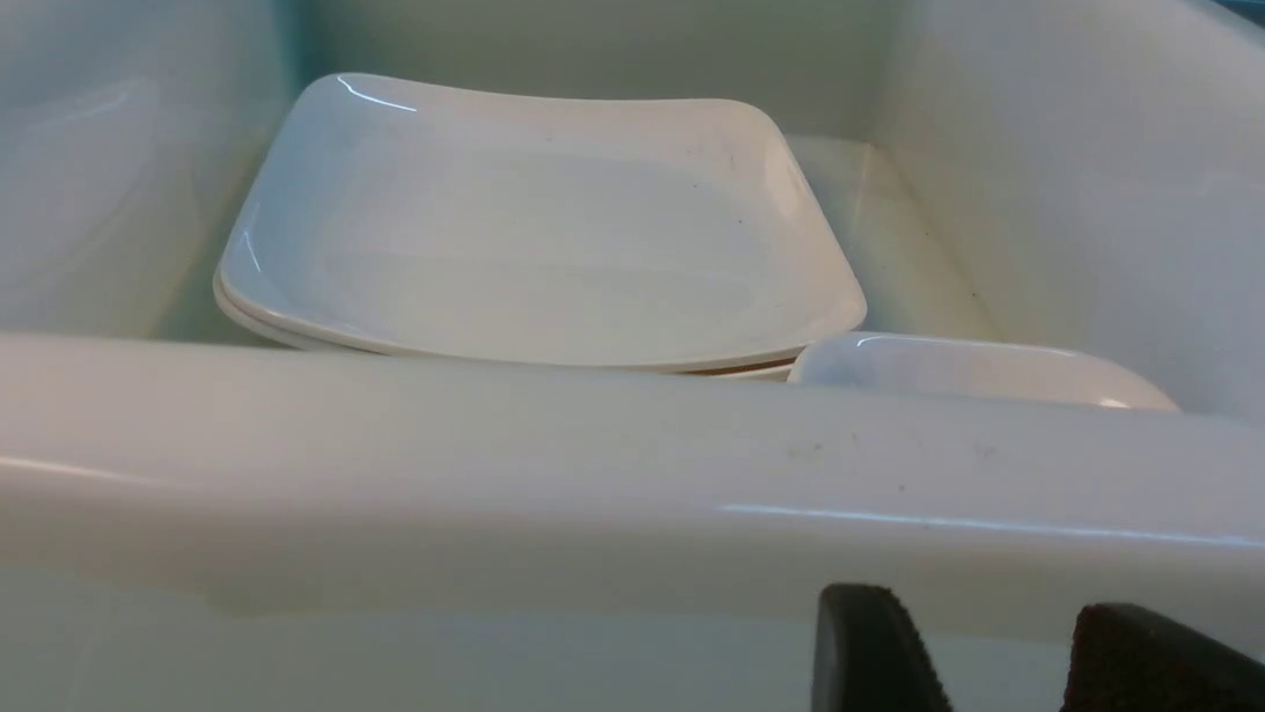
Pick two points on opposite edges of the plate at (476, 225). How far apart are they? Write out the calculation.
Physical size ~ 22.5 cm
Edge pixels: (244, 205), (838, 247)
Size in pixels = sqrt((838 - 244)**2 + (247 - 205)**2) = 595 px
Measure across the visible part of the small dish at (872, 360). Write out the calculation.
Physical size ~ 10.0 cm
Edge pixels: (801, 355), (1151, 383)
Size in pixels = sqrt((1151 - 801)**2 + (383 - 355)**2) = 351 px
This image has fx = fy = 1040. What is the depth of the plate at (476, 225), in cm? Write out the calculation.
Depth = focal length * physical size / size in pixels = 1040 * 22.5 / 595 = 39.3 cm
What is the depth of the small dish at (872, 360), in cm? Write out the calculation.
Depth = focal length * physical size / size in pixels = 1040 * 10.0 / 351 = 29.6 cm
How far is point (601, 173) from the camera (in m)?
0.46
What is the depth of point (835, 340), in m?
0.31
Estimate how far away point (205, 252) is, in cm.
43.4
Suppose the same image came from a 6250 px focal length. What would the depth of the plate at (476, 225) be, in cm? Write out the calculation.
Depth = focal length * physical size / size in pixels = 6250 * 22.5 / 595 = 236.3 cm
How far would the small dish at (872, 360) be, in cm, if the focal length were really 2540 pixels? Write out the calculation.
Depth = focal length * physical size / size in pixels = 2540 * 10.0 / 351 = 72.4 cm
